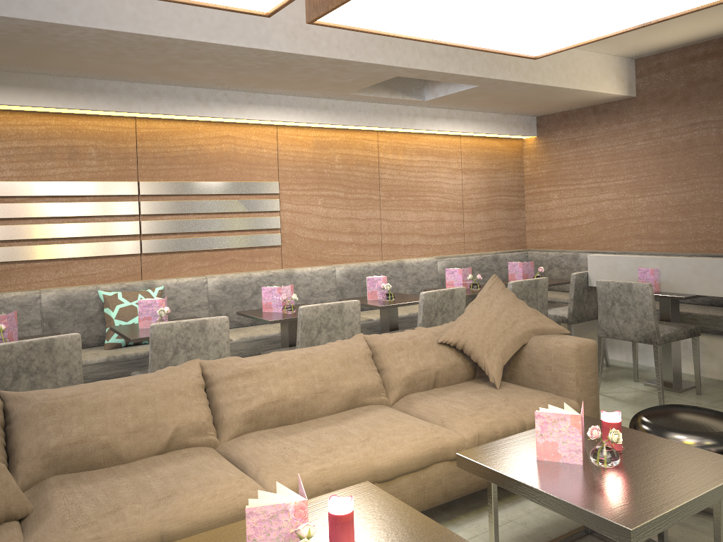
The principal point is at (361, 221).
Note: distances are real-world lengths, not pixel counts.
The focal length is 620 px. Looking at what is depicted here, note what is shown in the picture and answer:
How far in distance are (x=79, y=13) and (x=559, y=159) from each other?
452 cm

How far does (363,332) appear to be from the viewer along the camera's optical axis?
4.65 m

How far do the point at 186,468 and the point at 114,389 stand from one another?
15.6 inches

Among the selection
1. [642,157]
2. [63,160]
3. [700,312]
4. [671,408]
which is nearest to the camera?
[671,408]

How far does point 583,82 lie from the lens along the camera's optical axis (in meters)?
4.97

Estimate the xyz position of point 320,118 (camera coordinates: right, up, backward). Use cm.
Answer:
(-32, 82, -492)

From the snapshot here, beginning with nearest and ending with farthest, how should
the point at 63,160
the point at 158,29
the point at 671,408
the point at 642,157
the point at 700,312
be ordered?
the point at 671,408 → the point at 158,29 → the point at 63,160 → the point at 700,312 → the point at 642,157

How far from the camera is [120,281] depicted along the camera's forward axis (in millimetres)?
4257

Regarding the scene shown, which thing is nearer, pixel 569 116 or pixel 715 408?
pixel 715 408

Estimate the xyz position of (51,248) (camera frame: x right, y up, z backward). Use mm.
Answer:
(-1991, -168, -4014)

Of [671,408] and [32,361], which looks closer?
[671,408]

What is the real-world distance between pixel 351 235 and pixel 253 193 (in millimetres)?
950

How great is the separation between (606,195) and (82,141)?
4340 mm

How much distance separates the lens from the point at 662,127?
5.17 m

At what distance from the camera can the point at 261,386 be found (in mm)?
2479

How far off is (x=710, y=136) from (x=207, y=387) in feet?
14.1

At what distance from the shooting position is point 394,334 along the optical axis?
2.99m

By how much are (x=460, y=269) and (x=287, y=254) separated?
136 centimetres

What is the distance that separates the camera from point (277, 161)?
491 cm

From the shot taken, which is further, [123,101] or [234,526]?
[123,101]

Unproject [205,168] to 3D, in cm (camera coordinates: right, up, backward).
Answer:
(-115, 39, -460)

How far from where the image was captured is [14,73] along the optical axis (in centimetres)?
376

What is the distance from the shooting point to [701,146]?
491cm
